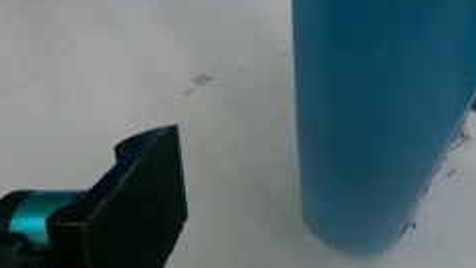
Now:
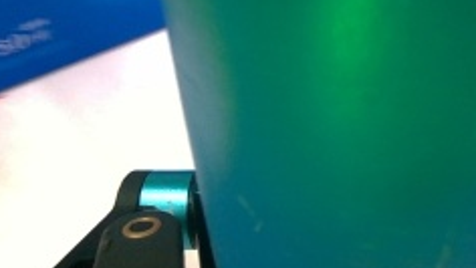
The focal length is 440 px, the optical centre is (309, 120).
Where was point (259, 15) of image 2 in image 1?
out of view
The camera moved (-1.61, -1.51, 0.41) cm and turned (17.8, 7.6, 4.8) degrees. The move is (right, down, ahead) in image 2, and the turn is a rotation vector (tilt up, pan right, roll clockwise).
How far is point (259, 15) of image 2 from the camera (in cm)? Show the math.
Match in image 1: out of view, so can't triangulate
Depth by eye ~ 4.2 cm
